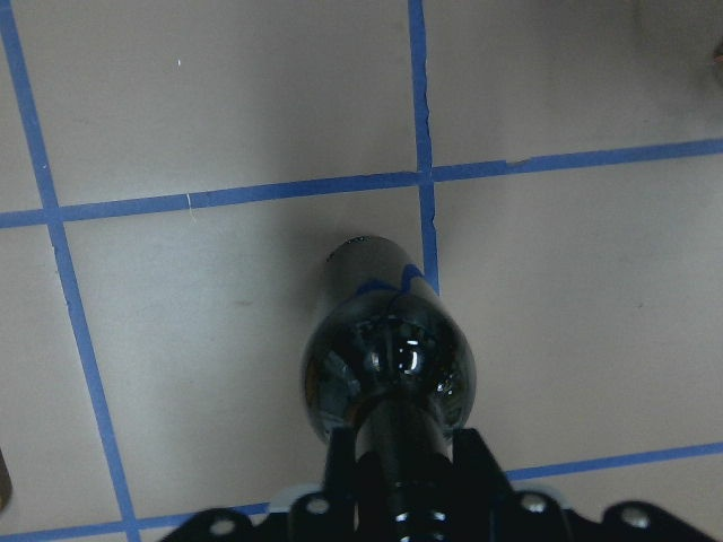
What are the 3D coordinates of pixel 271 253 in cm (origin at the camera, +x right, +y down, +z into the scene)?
(-6.3, -1.1, 34.9)

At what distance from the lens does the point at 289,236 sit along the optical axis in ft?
1.139

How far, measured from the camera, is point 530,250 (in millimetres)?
361

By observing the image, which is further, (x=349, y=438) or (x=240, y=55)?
(x=240, y=55)

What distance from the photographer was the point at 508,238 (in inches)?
14.11

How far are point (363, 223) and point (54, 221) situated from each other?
0.198 meters

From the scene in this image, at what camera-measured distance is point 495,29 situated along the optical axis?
323mm

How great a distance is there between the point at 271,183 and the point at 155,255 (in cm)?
9.1

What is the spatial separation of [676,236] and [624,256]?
39 mm

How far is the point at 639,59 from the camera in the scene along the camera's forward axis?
1.095 ft

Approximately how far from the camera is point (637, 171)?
1.157 feet

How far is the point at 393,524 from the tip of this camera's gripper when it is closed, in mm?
44

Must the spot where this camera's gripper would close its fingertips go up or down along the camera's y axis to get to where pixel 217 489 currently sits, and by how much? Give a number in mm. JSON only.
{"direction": "down", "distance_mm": 107}

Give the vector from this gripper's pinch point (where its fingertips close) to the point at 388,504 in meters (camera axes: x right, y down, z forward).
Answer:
(-0.007, -0.003, -0.038)

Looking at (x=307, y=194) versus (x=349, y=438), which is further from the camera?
(x=307, y=194)

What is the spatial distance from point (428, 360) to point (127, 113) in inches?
9.91

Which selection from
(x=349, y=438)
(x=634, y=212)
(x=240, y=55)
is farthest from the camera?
(x=634, y=212)

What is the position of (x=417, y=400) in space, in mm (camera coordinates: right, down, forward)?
(17, 43, 174)

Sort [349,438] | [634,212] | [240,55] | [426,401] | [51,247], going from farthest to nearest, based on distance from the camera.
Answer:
[634,212]
[51,247]
[240,55]
[426,401]
[349,438]

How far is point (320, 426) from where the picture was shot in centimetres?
19.5

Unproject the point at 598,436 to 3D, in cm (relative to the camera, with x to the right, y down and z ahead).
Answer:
(17.9, 12.9, 40.4)

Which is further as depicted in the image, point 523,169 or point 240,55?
point 523,169

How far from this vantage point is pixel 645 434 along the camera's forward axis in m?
0.407

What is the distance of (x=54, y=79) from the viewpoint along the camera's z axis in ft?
1.027

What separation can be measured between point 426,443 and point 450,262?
0.224m

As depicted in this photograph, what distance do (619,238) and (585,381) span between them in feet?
0.358

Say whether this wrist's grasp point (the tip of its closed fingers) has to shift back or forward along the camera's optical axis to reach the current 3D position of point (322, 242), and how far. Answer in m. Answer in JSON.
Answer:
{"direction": "forward", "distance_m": 0.189}
